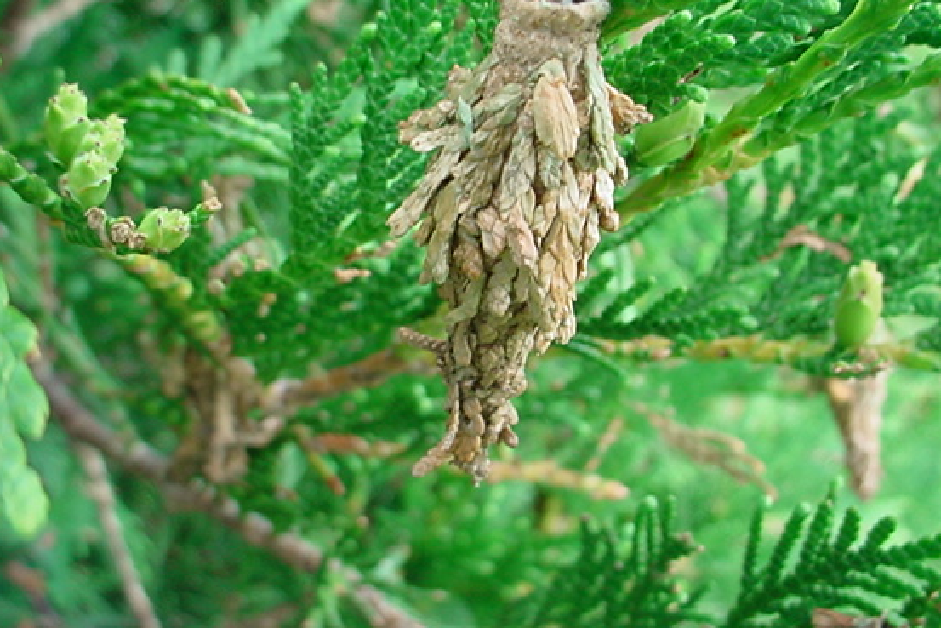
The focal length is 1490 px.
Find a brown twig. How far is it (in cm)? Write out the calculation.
Pixel: (206, 497)
Edge pixels: (36, 375), (421, 627)
Size in the image = sqrt((421 - 36)^2 + (627 - 375)^2) = 460 px
Physical size: about 5.6 cm
Depth = focal length * physical size / size in the image = 1490 * 5.6 / 460 = 18.1 cm
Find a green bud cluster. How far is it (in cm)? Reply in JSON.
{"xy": [82, 147], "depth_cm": 11.7}
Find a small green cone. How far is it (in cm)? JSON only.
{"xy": [858, 305], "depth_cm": 13.7}
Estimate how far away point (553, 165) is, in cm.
10.7
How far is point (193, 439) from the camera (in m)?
0.17
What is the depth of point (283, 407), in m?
0.17
